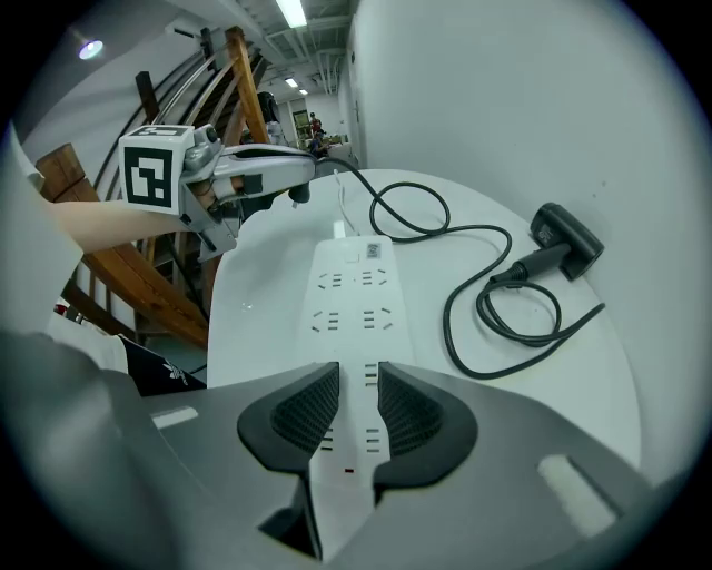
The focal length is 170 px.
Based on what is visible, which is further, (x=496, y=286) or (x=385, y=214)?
(x=385, y=214)

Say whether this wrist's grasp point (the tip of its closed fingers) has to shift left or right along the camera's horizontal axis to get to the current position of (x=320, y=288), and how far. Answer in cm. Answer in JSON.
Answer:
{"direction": "left", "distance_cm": 2.7}

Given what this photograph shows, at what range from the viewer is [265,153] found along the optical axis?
156 millimetres

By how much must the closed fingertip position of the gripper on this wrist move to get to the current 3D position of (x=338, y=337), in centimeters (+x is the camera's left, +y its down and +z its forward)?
(0.9, -1.0, 1.6)

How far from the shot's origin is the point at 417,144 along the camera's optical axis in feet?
2.18

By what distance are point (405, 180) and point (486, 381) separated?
41.4cm

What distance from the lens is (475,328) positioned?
14.6cm

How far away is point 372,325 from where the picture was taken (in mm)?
126

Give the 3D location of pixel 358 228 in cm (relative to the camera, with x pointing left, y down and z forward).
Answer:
(0.2, -8.4, 26.3)

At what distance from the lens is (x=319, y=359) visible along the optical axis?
0.12 m

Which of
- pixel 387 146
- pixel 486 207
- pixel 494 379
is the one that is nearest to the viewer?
pixel 494 379

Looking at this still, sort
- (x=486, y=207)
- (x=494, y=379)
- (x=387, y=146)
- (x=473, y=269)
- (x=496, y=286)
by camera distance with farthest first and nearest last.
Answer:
(x=387, y=146), (x=486, y=207), (x=473, y=269), (x=496, y=286), (x=494, y=379)

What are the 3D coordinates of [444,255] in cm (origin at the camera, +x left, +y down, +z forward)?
(-11.2, -3.4, 20.7)

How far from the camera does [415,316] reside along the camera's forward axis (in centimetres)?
16.3

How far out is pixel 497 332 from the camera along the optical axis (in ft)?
0.43

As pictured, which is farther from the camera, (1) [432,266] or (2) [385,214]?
(2) [385,214]

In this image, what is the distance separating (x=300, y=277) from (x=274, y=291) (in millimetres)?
38

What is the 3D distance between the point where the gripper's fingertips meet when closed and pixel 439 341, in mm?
91

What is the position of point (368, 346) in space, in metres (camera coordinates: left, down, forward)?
(-0.007, 0.049, 0.119)

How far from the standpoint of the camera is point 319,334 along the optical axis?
125 millimetres

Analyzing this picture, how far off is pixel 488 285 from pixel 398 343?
0.426 ft

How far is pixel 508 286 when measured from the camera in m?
0.16

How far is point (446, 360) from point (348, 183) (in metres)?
0.41

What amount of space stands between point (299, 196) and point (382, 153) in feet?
4.92

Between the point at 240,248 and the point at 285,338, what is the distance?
0.707 ft

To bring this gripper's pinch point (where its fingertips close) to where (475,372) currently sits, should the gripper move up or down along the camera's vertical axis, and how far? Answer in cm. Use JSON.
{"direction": "down", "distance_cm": 2.7}
